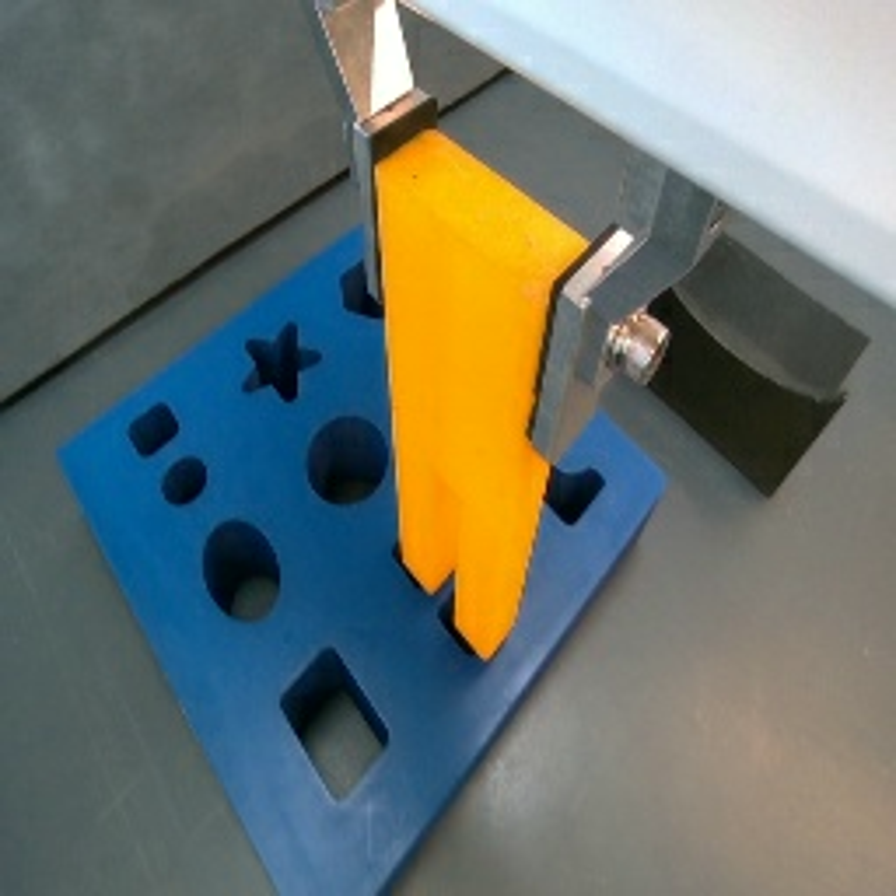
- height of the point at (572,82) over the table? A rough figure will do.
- 24 centimetres.
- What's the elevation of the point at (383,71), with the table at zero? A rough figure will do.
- 22 centimetres.
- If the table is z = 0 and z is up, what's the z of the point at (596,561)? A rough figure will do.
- 5 centimetres.
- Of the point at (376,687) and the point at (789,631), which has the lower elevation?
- The point at (789,631).
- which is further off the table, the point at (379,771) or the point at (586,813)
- The point at (379,771).
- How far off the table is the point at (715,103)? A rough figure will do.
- 25 centimetres.
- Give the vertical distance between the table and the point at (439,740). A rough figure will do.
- 5 centimetres.
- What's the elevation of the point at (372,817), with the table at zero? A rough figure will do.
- 5 centimetres.
